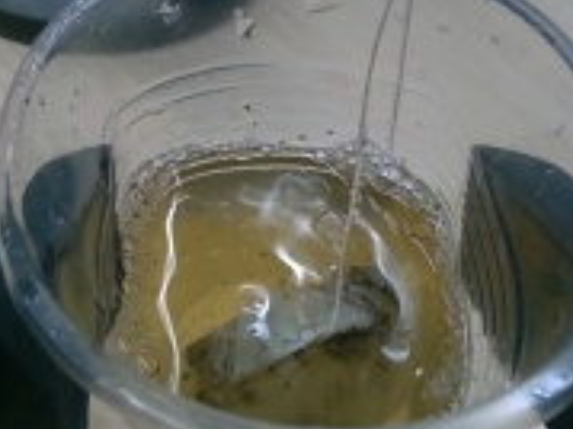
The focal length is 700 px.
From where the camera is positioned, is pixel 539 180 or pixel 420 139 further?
pixel 420 139

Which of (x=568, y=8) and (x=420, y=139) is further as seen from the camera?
(x=568, y=8)

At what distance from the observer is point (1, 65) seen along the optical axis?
29.8 centimetres

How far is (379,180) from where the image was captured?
14.1cm

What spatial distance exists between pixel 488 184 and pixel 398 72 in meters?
0.025

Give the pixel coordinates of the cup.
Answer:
[321,232]

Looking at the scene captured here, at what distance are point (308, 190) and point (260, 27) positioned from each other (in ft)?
0.137

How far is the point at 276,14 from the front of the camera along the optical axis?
0.115 meters

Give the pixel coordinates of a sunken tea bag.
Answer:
(280, 334)

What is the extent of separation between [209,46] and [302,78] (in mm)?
20

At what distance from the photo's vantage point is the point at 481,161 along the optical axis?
0.114 m

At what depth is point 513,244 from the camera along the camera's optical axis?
3.93 inches

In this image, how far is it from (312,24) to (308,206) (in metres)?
0.044

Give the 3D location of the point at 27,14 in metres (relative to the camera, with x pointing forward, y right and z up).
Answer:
(0.297, -0.116, 0.089)

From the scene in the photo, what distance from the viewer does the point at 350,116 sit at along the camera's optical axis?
13.4cm

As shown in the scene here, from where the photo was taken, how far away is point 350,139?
13.8cm

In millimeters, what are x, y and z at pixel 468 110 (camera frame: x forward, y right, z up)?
(112, 29, 17)

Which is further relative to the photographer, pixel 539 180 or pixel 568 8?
pixel 568 8

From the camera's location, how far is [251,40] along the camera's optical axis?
11.9 cm
